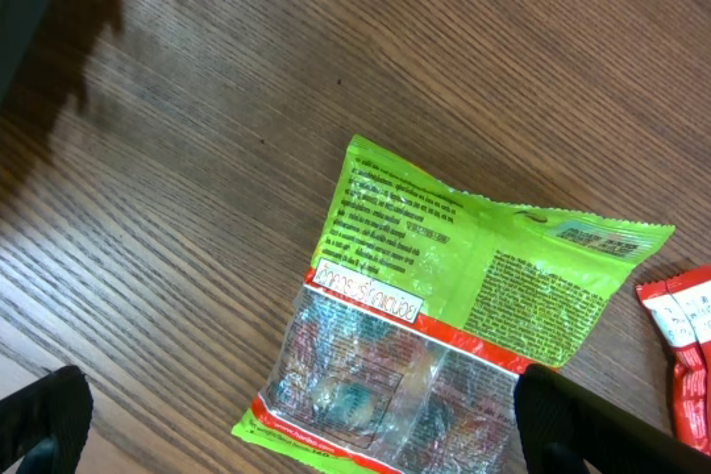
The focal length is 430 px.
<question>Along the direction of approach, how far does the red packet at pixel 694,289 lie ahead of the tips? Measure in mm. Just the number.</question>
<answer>101</answer>
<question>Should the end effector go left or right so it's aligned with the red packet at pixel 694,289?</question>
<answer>right</answer>
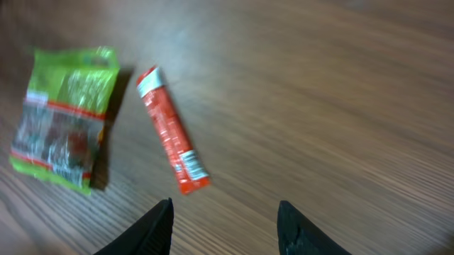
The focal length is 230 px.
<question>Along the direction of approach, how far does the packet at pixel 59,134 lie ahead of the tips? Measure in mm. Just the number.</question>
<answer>171</answer>
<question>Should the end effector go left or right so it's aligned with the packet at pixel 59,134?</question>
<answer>left</answer>
